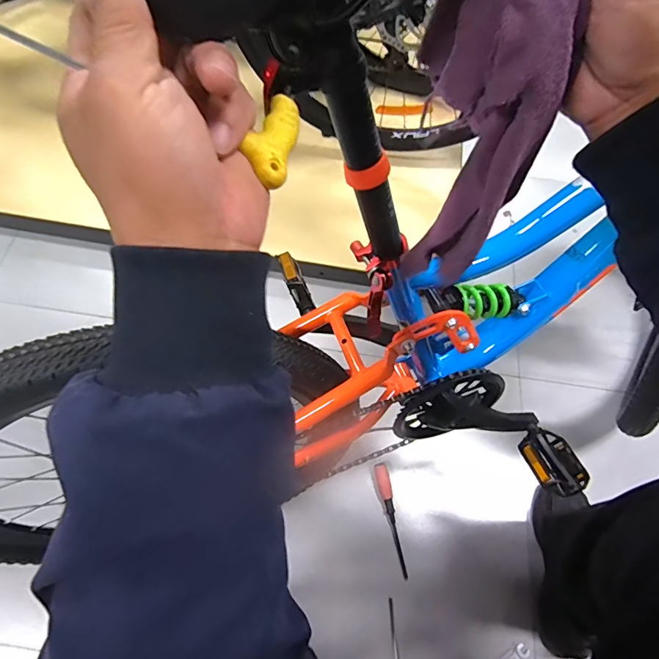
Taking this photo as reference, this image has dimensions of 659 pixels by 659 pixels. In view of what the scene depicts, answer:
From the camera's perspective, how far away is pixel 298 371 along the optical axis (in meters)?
0.47

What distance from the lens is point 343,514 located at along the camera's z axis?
82.5 centimetres

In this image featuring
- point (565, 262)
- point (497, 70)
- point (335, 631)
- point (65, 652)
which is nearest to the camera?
point (65, 652)

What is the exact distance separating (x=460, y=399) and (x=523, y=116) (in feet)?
1.37

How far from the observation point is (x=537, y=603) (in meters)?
0.79

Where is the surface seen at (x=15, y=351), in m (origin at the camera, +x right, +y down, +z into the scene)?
(-0.257, 0.018, 0.363)

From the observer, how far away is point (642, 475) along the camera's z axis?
0.90 metres

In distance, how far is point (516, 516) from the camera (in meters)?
0.91

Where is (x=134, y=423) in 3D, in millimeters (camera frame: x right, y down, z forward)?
(-72, 35, 164)

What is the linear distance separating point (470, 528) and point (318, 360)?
1.786ft

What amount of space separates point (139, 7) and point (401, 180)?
902mm

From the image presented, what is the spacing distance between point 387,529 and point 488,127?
75.0 centimetres

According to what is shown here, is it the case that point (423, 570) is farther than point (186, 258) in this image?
Yes

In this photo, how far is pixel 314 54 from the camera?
0.850 feet

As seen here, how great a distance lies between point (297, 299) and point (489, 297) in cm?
24.3

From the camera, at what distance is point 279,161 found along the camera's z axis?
22.0cm

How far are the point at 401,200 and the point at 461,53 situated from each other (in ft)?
2.67

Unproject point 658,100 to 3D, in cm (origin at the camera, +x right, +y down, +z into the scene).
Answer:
(16.9, -11.8, 22.8)

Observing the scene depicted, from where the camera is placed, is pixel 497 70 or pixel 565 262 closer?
pixel 497 70

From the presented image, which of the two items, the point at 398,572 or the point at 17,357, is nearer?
the point at 17,357

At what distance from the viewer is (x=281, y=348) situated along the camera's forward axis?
17.90 inches

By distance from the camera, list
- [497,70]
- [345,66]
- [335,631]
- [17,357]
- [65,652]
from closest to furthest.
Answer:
1. [65,652]
2. [497,70]
3. [345,66]
4. [17,357]
5. [335,631]

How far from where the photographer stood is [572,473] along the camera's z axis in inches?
25.29
